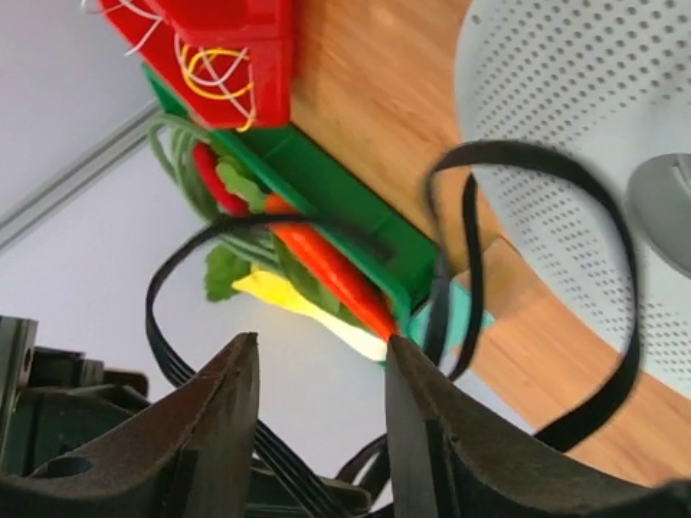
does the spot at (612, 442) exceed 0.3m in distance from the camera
Yep

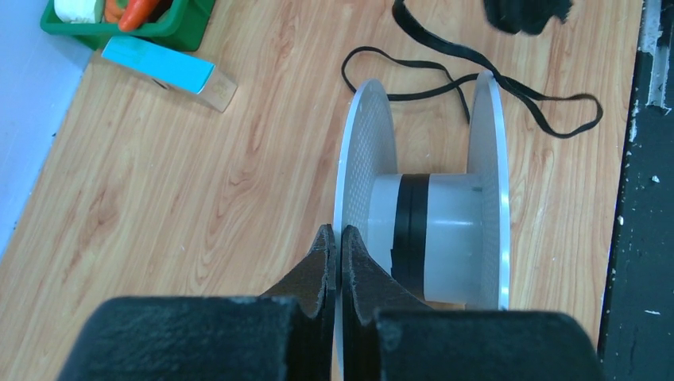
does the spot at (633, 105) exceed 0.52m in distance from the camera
Nope

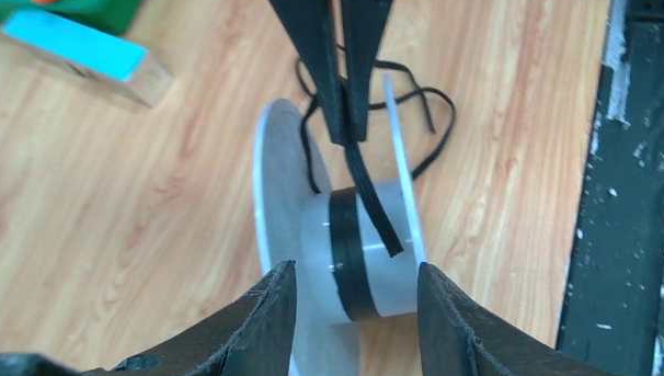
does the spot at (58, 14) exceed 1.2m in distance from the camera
Nope

